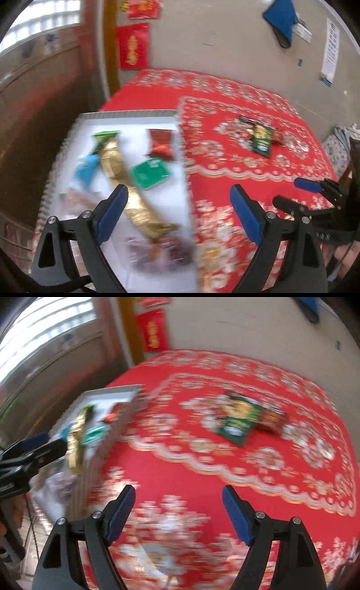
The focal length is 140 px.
The range from the camera to the red patterned tablecloth at (180, 455) is 20.3 cm.
The range from the camera to point (180, 480) is 18.0 cm.
The range from the camera to point (215, 550) is 12.2 cm.
The range from the camera to point (86, 355) is 41.5 cm.
The range from the camera to point (146, 355) is 68.1 cm.
The range from the camera to point (229, 558) is 11.3 cm.
The depth of point (173, 489) is 17.4 cm.
